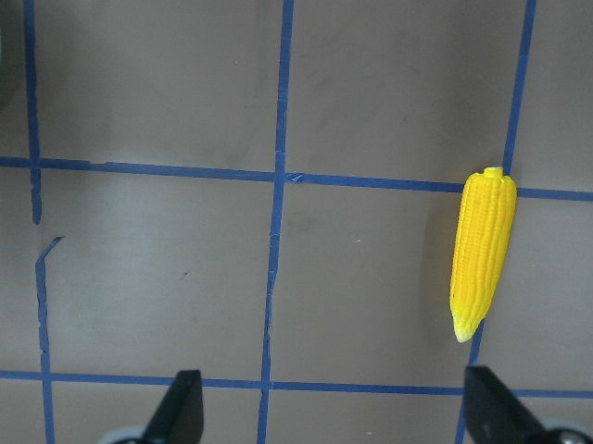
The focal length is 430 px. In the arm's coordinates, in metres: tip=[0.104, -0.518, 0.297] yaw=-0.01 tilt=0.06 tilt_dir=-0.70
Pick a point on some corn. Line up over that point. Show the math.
Corn: pixel (488, 199)
Where the gripper would land: (297, 237)
Gap right in the picture ≈ 0.182 m
Gap up in the picture ≈ 0.040 m
Picture right, in the arm's axes = (cos(yaw), sin(yaw)) = (cos(-0.01), sin(-0.01)) = (1.000, -0.010)
Picture up, in the arm's axes = (-sin(yaw), cos(yaw)) = (0.010, 1.000)
Move = gap right · picture right + gap up · picture up = 0.182 · (1.000, -0.010) + 0.040 · (0.010, 1.000) = (0.182, 0.038) m
Target = tip + move = (0.104, -0.518) + (0.182, 0.038) = (0.286, -0.480) m
Length of the move = √(0.182² + 0.038²) = 0.186 m
Lined up before the move (within 0.02 m)? 0.186 ≥ 0.02, so no
